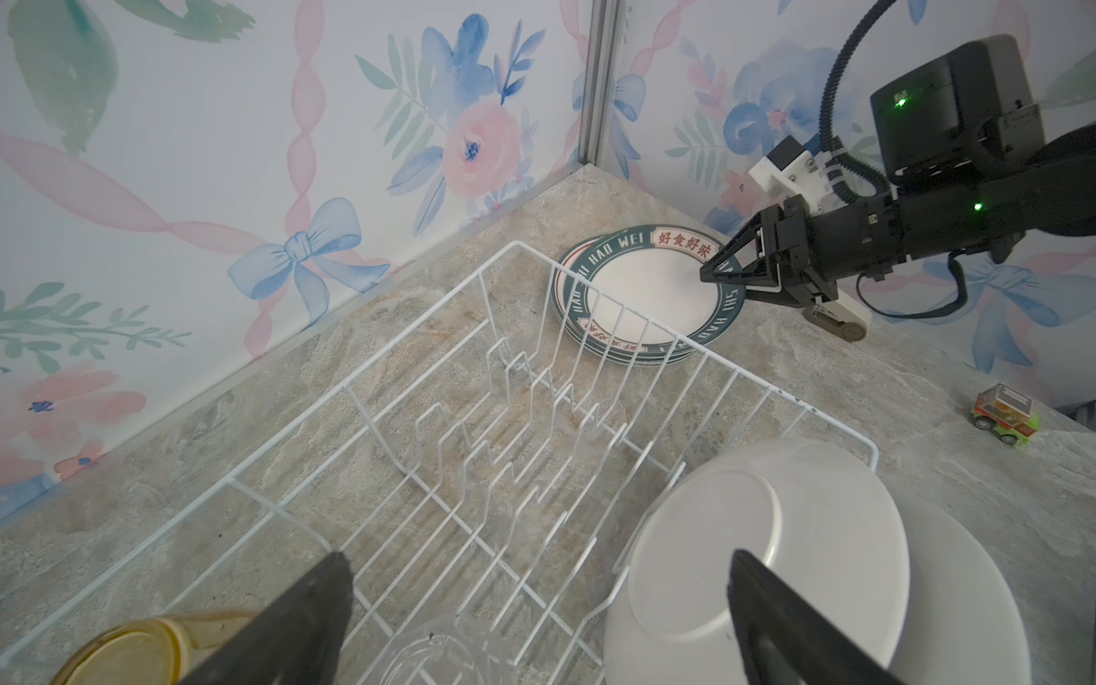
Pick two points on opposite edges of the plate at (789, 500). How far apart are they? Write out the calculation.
Real size ~ 15.5 cm
Opposite edges: (628, 561), (909, 561)
Size in pixels = 909 - 628 = 281 px
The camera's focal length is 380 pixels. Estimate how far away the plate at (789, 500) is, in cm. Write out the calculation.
Distance = focal length * real size / size in pixels = 380 * 15.5 / 281 = 21.0 cm
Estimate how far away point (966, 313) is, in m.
0.47
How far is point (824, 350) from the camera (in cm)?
45.7
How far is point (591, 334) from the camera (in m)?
0.44
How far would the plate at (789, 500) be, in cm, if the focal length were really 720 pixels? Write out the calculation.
Distance = focal length * real size / size in pixels = 720 * 15.5 / 281 = 39.7 cm
